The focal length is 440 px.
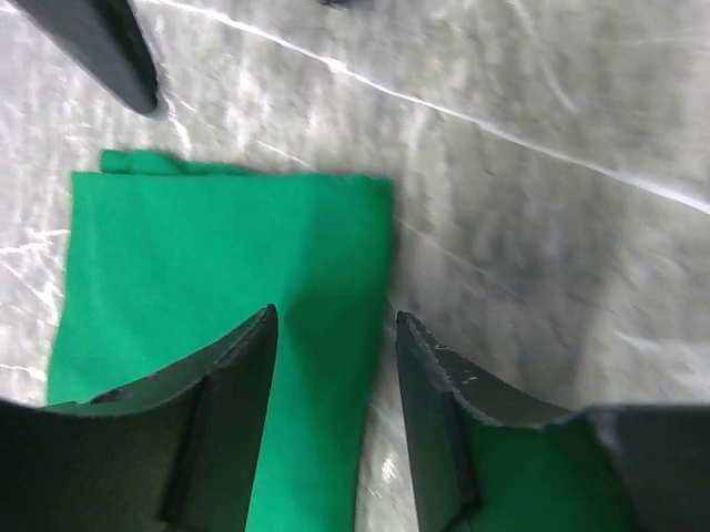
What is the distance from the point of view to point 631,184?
0.116 metres

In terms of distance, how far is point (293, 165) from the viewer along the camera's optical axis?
18.4 centimetres

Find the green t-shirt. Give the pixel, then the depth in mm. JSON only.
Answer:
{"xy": [212, 266], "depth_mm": 183}

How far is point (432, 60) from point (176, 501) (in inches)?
5.74

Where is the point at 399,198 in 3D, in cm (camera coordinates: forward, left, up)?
(15.5, -1.7, 2.5)

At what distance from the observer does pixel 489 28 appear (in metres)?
0.137

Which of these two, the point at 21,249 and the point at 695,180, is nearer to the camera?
the point at 695,180

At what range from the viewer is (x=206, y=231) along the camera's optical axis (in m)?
0.184

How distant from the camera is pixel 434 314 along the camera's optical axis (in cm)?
14.8

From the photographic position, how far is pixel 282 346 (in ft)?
0.533

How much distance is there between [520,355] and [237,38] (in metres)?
0.186

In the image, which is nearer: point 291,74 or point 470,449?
point 470,449

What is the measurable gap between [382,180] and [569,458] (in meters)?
0.129

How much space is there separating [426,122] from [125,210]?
161mm

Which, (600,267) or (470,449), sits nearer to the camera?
(470,449)

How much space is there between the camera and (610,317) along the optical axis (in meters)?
0.119

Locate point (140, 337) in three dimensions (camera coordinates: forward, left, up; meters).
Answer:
(0.205, 0.101, -0.033)

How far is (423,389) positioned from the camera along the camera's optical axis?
0.093m
